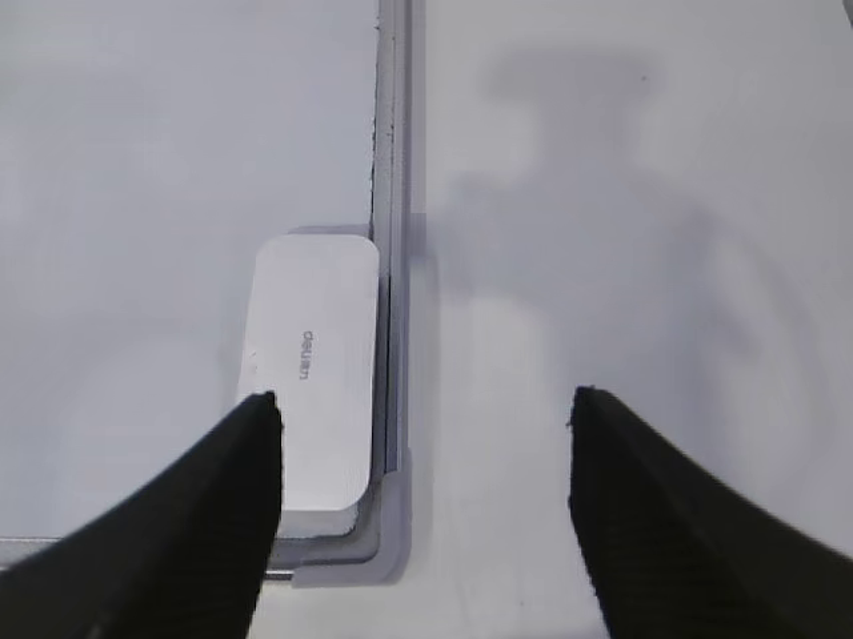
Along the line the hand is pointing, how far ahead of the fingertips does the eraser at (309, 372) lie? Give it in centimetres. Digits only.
16.0
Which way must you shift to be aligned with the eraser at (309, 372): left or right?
left
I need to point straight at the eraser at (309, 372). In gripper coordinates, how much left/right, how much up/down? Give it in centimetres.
4.9 left and 8.3 down
